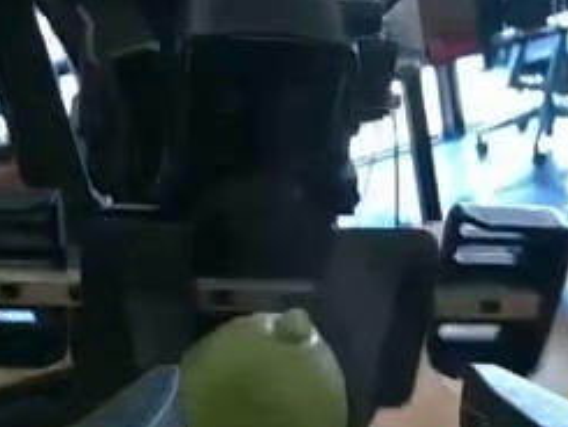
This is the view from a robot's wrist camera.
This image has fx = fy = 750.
- Need depth of the spot at pixel x=409, y=370 from the camera.
(A) 0.14 m
(B) 0.21 m
- (B)
- Roughly how far is the spot at pixel x=494, y=35 from the spot at pixel x=476, y=91 in the actual scene?
(A) 0.55 m
(B) 0.36 m
(C) 1.35 m
(D) 0.87 m
- (C)
- Let me know the depth of the spot at pixel x=214, y=103.
(A) 0.12 m
(B) 0.21 m
- (B)
- what depth is the spot at pixel x=518, y=22 at
(A) 0.51 m
(B) 2.27 m
(C) 1.07 m
(D) 0.24 m
- (B)
